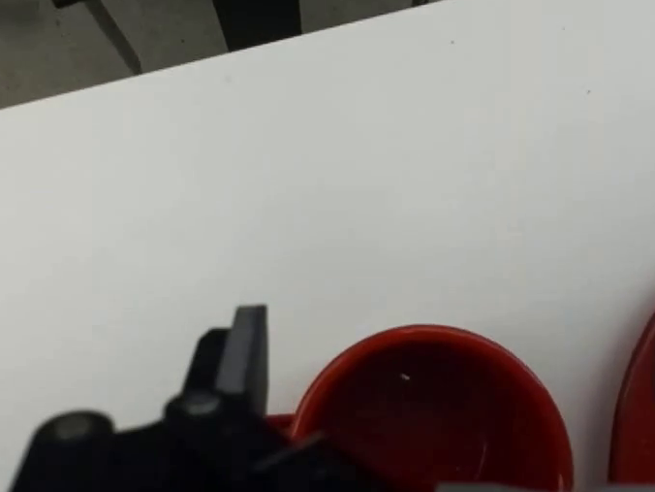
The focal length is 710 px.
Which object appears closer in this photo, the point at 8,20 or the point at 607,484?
the point at 607,484

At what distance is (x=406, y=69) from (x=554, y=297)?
124 mm

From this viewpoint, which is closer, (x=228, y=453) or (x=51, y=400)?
(x=228, y=453)

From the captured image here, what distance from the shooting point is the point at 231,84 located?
0.332 meters

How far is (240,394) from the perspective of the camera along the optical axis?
0.398 feet

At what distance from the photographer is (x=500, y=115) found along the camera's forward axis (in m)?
0.328

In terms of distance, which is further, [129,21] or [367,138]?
[129,21]

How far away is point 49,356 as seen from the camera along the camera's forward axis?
316mm

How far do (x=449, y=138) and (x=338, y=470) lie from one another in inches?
9.96

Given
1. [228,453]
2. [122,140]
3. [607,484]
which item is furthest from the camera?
[122,140]

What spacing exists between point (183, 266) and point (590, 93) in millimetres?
202

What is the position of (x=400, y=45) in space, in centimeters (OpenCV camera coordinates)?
(3.4, -9.4, 33.3)

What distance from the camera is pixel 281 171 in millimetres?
326

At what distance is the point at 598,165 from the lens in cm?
32.4

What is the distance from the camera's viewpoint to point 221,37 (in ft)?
4.279

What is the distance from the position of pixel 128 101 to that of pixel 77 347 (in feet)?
0.379

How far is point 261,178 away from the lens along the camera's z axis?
326 mm

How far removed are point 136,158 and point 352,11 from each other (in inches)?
41.02

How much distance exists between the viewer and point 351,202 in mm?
323

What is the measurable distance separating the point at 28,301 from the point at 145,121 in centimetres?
9.7

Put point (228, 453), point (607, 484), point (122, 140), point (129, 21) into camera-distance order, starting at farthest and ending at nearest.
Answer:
point (129, 21)
point (122, 140)
point (607, 484)
point (228, 453)

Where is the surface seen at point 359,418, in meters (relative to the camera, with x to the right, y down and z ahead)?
(0.014, 0.073, 0.299)

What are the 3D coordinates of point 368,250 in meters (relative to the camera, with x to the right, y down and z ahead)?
(0.018, 0.002, 0.320)
